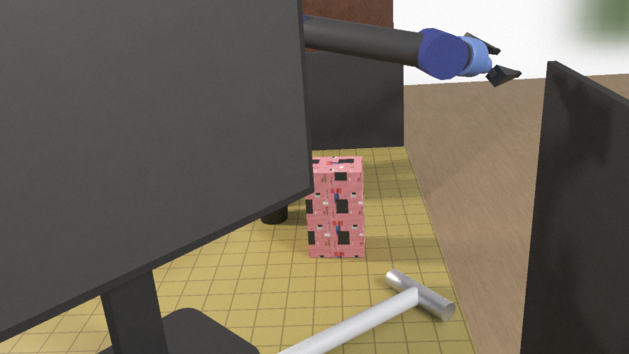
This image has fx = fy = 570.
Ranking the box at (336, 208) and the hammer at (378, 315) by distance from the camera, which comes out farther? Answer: box
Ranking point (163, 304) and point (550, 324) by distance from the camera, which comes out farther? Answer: point (550, 324)
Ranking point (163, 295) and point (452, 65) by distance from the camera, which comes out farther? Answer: point (452, 65)
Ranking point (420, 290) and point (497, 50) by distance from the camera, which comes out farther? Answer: point (497, 50)
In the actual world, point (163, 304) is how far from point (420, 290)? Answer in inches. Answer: 14.5
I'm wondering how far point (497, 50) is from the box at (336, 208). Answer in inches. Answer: 22.7
